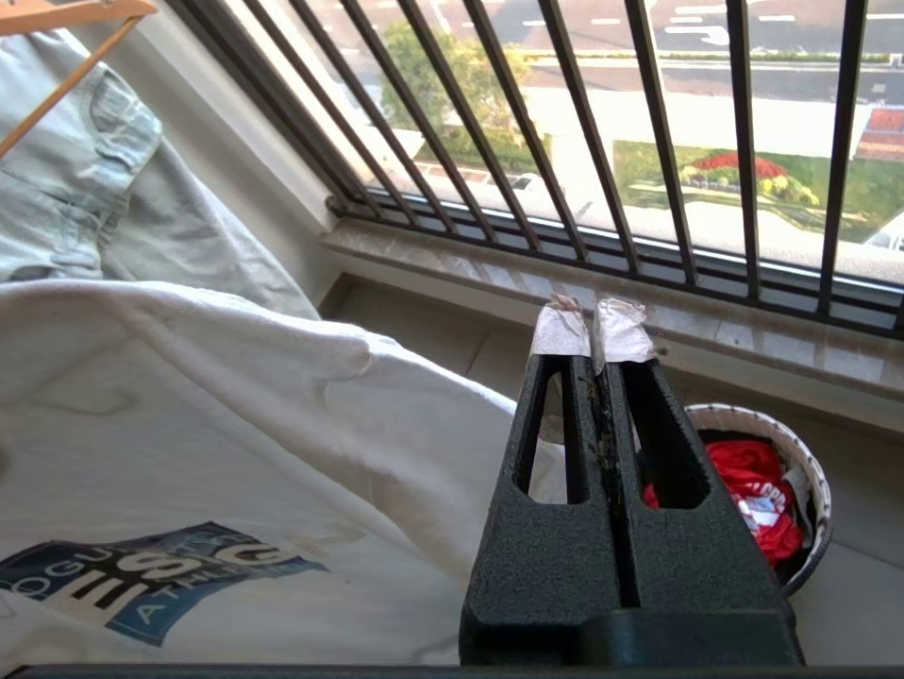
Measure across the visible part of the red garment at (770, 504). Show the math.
Actual size ≈ 20.1 cm
Edges: (734, 440), (796, 550)
Size in the image = √((796 - 734)² + (550 - 440)²) = 126 px
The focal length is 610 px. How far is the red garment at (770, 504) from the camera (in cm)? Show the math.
Depth = focal length × actual size / size in the image = 610 × 20.1 / 126 = 97.3 cm
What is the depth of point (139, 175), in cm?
91.1
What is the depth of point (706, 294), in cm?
122.2
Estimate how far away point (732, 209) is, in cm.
114.7
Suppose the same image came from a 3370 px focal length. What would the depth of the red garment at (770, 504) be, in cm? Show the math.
Depth = focal length × actual size / size in the image = 3370 × 20.1 / 126 = 537.6 cm
